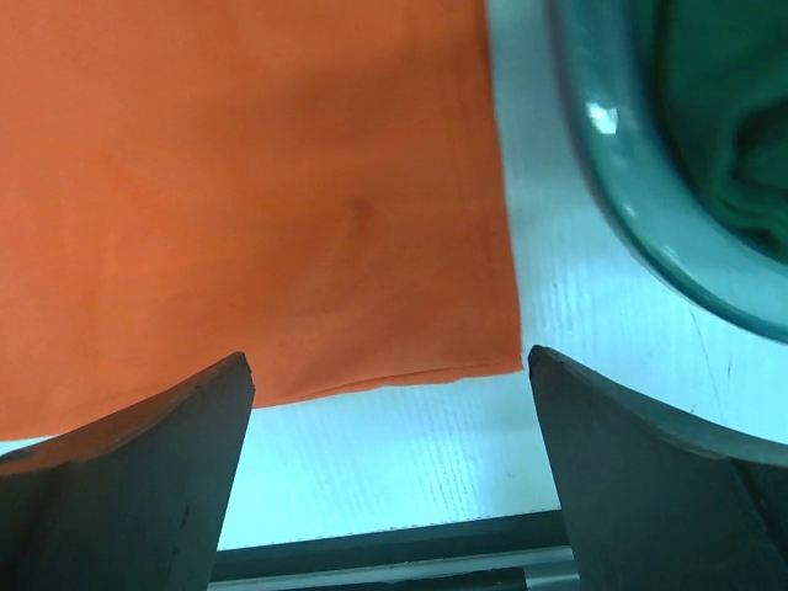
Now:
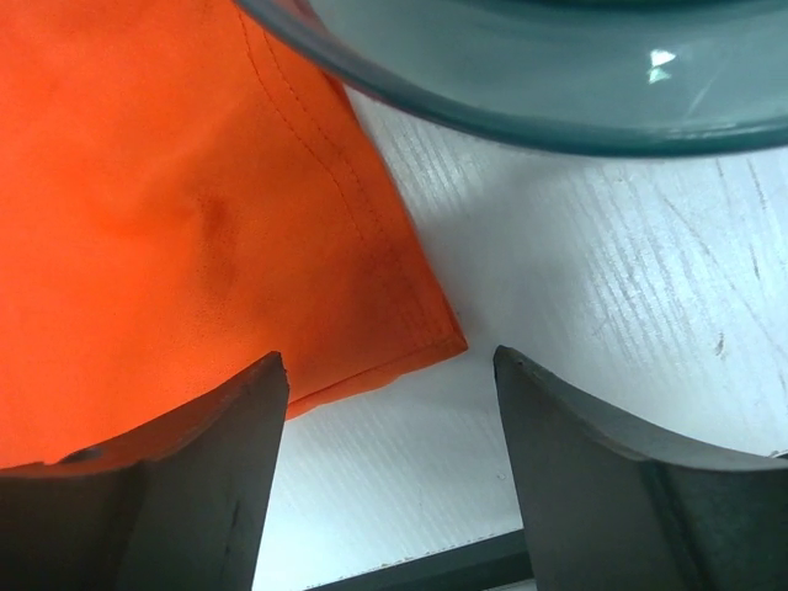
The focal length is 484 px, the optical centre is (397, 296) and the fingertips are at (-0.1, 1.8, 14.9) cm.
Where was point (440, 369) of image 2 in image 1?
[494, 380]
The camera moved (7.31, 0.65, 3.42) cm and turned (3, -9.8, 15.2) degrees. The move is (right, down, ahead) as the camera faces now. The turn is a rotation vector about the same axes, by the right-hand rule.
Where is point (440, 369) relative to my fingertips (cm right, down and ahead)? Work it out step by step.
Same point in image 1: (494, 380)
Lens distortion: small
With the camera's turn undone = (494, 380) rotated by (-3, 9.8, -15.2) degrees = (608, 370)
Parallax in x = 608 - 440 = 168 px
Pixels from centre = 608 - 397 = 211 px
Depth = (focal length * move right - pixels from centre * move ahead) / parallax = (484 * 7.31 - 211 * 3.42) / 168 = (3538.04 - 721.62) / 168 = 2816.42 / 168 = 16.8 cm
Right of the camera = (x - centre x) * depth / focal length = (440 - 397) * 16.8 / 484 = 1.5 cm
Down from the camera = (y - centre y) * depth / focal length = (369 - 296) * 16.8 / 484 = 2.5 cm
From the fingertips = (right, down, depth) - fingertips = (1.5, 2.5, 16.8) - (-0.1, 1.8, 14.9) = (1.6, 0.7, 1.9) cm
Would the fingertips close on that exact spot? no
